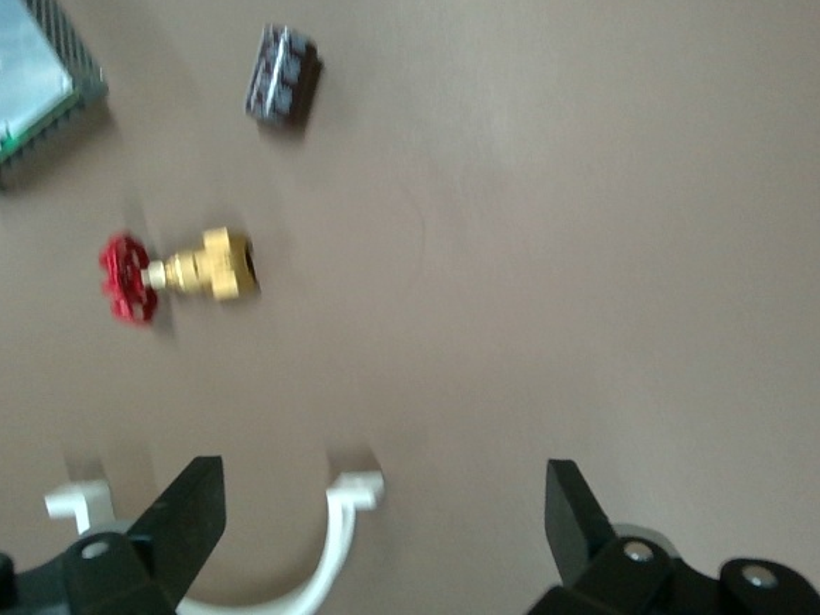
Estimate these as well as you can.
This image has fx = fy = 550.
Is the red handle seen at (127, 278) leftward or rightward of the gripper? I'd say left.
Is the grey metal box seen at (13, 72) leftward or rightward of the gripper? I'd say left.
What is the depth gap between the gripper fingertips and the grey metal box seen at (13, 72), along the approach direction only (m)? About 0.146 metres, forward only.
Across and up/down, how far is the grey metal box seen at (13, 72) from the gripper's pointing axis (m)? You'd move 0.211 metres left and 0.164 metres up.
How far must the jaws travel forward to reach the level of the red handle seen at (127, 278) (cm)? About 13.6 centimetres.
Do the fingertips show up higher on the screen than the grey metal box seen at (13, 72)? No.
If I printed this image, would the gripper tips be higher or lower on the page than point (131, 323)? The gripper tips are lower in the image.
